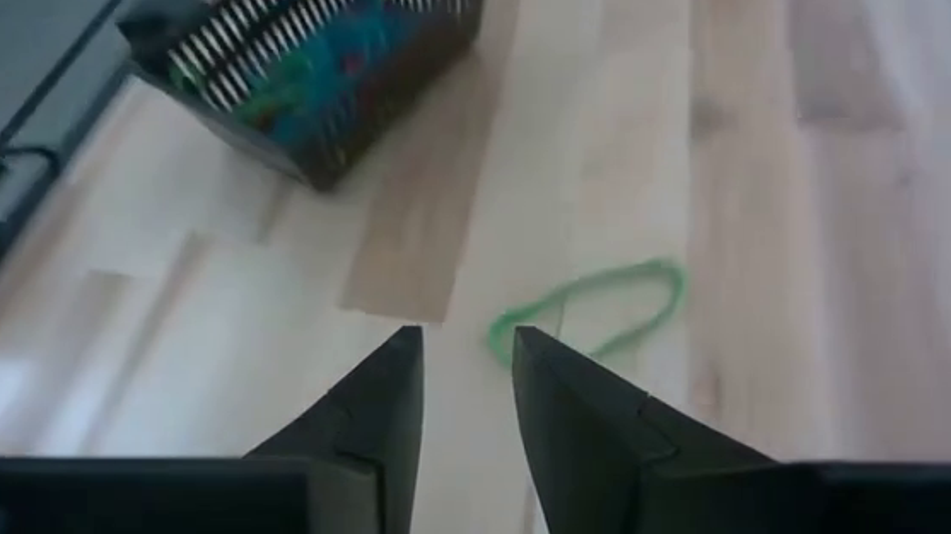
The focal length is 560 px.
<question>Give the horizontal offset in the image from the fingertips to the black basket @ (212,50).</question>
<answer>11.5 cm to the left.</answer>
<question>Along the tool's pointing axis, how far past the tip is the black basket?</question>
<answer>20.0 cm.</answer>
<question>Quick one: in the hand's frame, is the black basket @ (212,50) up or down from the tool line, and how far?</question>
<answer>5.3 cm up.</answer>
